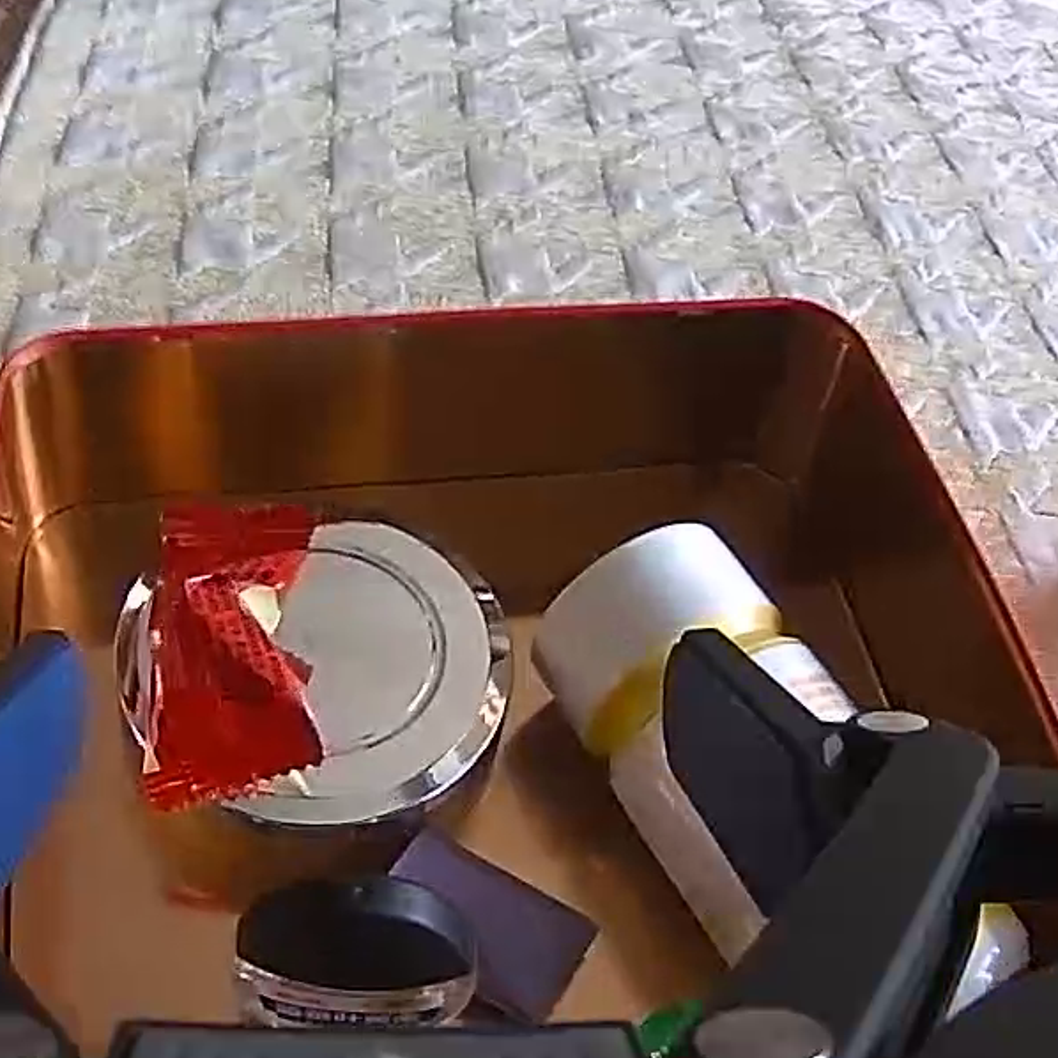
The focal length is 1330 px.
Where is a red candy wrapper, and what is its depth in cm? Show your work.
Pixel: (223, 657)
Opposite edges: (149, 657), (296, 657)
Apparent size = 296 - 149 = 147 px
True size: about 2.6 cm
Depth = focal length * true size / apparent size = 1330 * 2.6 / 147 = 23.5 cm
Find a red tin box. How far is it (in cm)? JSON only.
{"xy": [213, 351], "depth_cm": 26.9}
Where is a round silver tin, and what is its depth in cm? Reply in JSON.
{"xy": [372, 666], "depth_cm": 24.4}
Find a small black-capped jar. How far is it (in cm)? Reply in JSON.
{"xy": [358, 949], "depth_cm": 18.4}
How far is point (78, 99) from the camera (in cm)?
43.9
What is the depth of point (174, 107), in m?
0.437
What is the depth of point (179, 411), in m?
0.279
